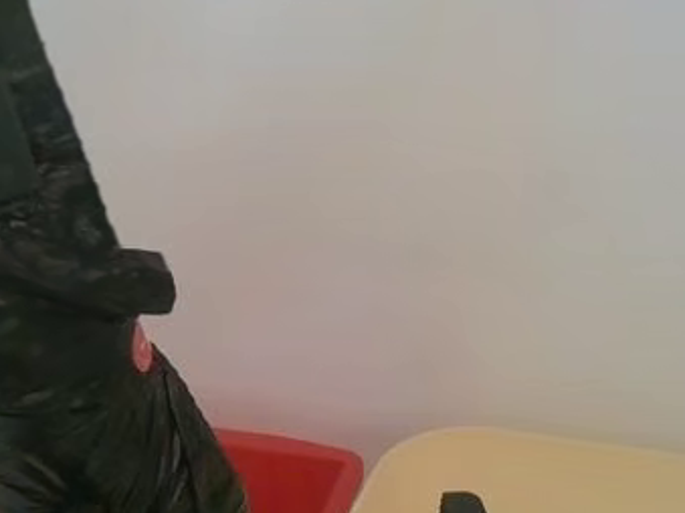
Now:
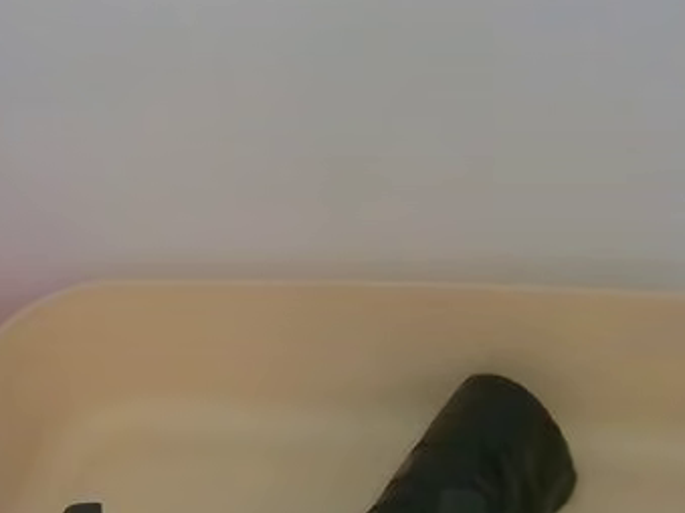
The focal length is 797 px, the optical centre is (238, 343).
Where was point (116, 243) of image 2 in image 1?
[474, 399]
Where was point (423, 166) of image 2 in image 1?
out of view
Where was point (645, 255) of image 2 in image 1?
out of view
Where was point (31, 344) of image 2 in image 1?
[405, 470]
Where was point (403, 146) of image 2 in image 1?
out of view
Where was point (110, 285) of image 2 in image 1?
[482, 432]
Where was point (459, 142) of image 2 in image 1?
out of view
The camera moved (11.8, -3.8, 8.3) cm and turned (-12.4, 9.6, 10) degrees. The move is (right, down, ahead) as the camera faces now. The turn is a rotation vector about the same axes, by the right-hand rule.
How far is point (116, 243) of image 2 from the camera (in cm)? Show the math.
Same point in image 1: (474, 399)
Lens distortion: small
Without the rotation = (474, 399) rotated by (12.4, -9.6, -10) degrees = (328, 197)
Parallax in x = 328 - 116 = 212 px
Pixels from centre = 328 - 238 = 90 px
Depth = (focal length * move right - pixels from centre * move ahead) / parallax = (797 * 11.8 - 90 * 8.3) / 212 = (9404.6 - 747) / 212 = 8657.6 / 212 = 40.8 cm
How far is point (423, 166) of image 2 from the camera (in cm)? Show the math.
Same point in image 1: out of view, so can't triangulate
Estimated depth: about 33.6 cm
